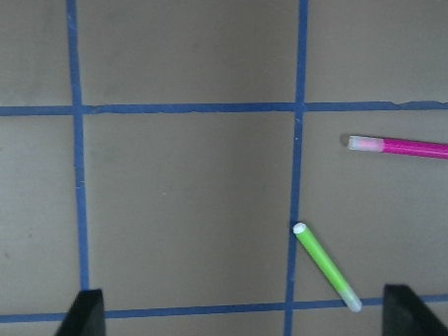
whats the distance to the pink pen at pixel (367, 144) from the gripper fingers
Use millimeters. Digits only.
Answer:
389
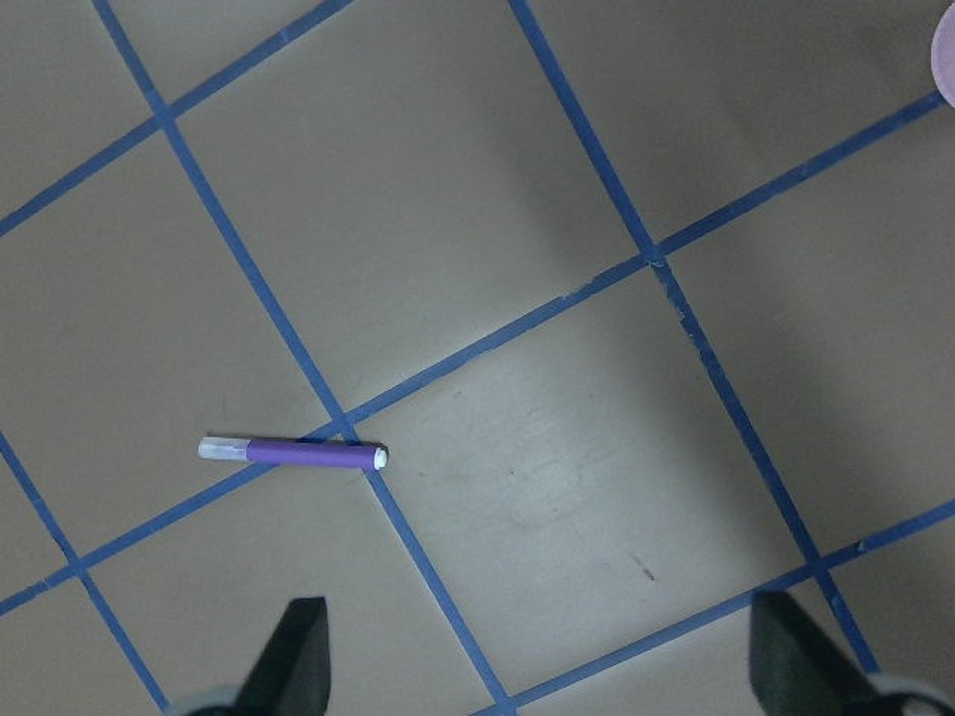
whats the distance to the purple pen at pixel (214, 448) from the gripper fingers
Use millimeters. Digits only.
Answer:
351
